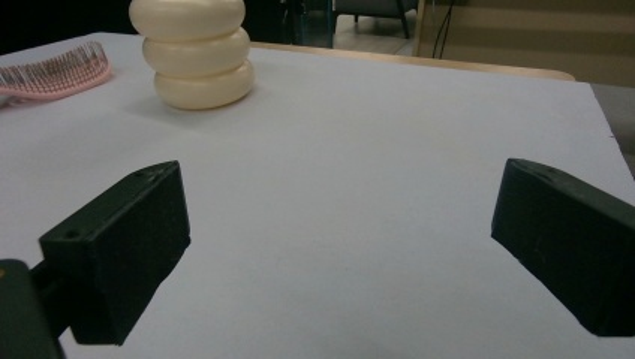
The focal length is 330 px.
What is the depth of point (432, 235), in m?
0.18
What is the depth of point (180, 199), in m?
0.09
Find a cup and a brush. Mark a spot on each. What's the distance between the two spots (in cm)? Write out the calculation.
Cup: at (196, 51), depth ≈ 29.0 cm
Brush: at (51, 74), depth ≈ 39.0 cm
Gap in the image plane ≈ 21.4 cm
Depth gap = 39.0 − 29.0 = 10.0 cm
Straight-line distance = √(gap in the image plane² + depth gap²) = √(21.4² + 10.0²) = 23.6 cm
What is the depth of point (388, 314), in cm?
14.3
